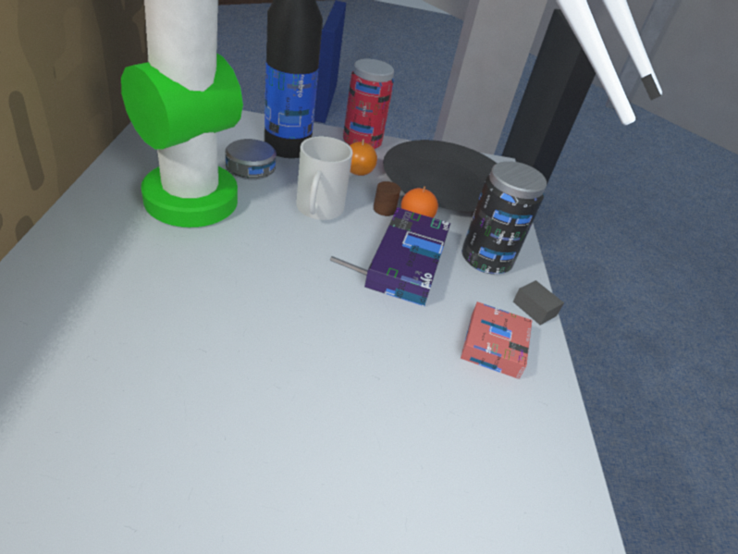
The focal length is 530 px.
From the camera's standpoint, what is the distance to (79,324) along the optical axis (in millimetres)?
616

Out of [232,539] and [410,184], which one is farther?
[410,184]

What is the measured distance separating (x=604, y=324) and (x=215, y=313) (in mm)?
1719

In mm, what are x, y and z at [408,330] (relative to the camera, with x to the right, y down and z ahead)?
(51, 70, 690)

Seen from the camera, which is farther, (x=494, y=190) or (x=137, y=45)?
(x=137, y=45)

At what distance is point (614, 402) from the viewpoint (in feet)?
5.62

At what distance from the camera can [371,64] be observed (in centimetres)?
96.1

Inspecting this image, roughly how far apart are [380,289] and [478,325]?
14.3 centimetres

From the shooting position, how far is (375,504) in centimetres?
51.2

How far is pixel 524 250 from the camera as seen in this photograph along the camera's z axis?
866mm

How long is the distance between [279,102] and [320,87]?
6.407 ft

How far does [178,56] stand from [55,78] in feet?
0.72

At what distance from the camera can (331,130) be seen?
3.511ft

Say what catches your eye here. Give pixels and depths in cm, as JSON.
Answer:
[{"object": "jar", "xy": [368, 102], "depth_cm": 96.0}, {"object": "block", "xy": [537, 302], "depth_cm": 73.0}, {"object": "box", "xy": [498, 340], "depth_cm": 66.2}]

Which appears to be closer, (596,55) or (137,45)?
(596,55)

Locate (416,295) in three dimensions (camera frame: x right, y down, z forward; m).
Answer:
(0.065, 0.025, 0.720)

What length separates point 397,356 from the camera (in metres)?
0.66

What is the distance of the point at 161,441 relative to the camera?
52.5 cm
